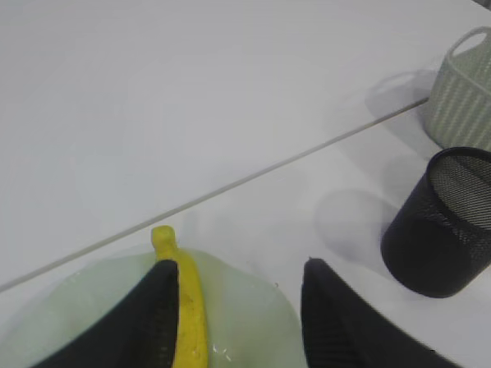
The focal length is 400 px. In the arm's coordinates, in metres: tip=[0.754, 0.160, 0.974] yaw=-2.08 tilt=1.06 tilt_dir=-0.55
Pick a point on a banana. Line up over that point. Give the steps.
Banana: at (188, 328)
Where the gripper would land: below the image
Gap right in the image ≈ -0.020 m
Gap up in the image ≈ 0.048 m
Image right, in the arm's axes = (cos(yaw), sin(yaw)) = (cos(-2.08), sin(-2.08)) = (-0.487, -0.873)
Image up, in the arm's axes = (-sin(yaw), cos(yaw)) = (0.873, -0.487)
Move = gap right × image right + gap up × image up = -0.020 × (-0.487, -0.873) + 0.048 × (0.873, -0.487) = (0.052, -0.006) m
New position = tip + move = (0.754, 0.160) + (0.052, -0.006) = (0.806, 0.154) m
Length of the move = √(0.052² + (-0.006)²) = 0.052 m
Lined up before moving (within 0.02 m)? 0.052 ≥ 0.02, so no
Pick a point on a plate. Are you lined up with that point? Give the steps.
Plate: at (250, 335)
Where the gripper would land: below the image
Gap right in the image ≈ 0.025 m
Gap up in the image ≈ 0.050 m
Image right, in the arm's axes = (cos(yaw), sin(yaw)) = (cos(-2.08), sin(-2.08)) = (-0.487, -0.873)
Image up, in the arm's axes = (-sin(yaw), cos(yaw)) = (0.873, -0.487)
Move = gap right × image right + gap up × image up = 0.025 × (-0.487, -0.873) + 0.050 × (0.873, -0.487) = (0.031, -0.046) m
New position = tip + move = (0.754, 0.160) + (0.031, -0.046) = (0.785, 0.114) m
Length of the move = √(0.031² + (-0.046)²) = 0.055 m
Lined up (within 0.02 m)? 0.055 ≥ 0.02, so no
